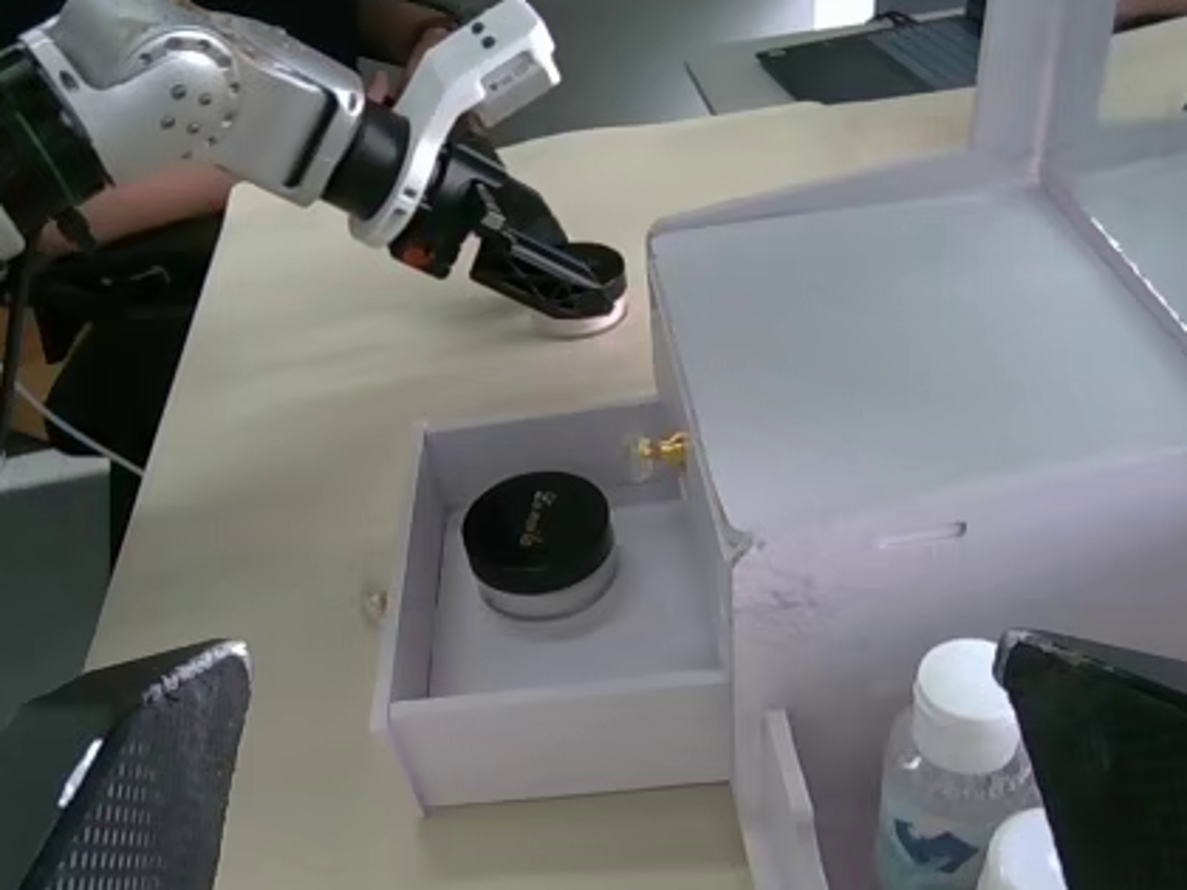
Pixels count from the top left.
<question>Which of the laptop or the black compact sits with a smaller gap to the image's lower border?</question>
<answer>The black compact</answer>
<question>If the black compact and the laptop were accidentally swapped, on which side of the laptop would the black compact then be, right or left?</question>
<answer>Right</answer>
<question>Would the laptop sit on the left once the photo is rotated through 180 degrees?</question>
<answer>Yes</answer>
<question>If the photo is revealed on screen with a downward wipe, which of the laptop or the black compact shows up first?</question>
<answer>The laptop</answer>
